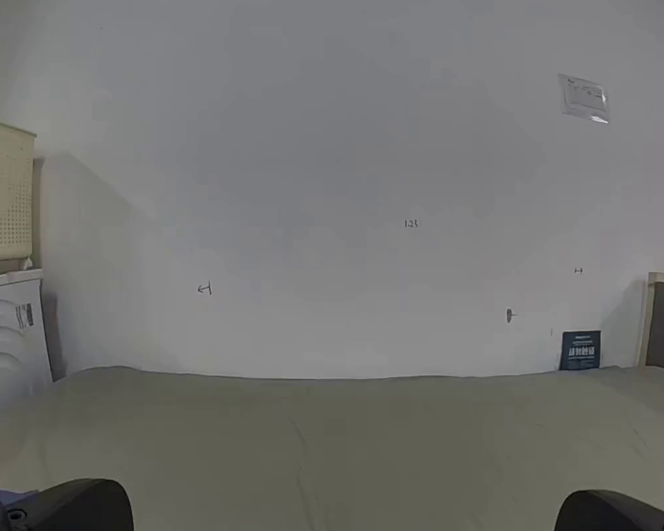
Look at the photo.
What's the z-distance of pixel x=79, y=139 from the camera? 113.1 cm.
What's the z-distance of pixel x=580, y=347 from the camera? 110.7 cm.
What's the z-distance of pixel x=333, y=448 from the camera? 64.3 cm.
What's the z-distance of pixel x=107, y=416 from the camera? 72.5 cm.
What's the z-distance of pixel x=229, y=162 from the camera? 112.3 cm.
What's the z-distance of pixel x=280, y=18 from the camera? 110.2 cm.
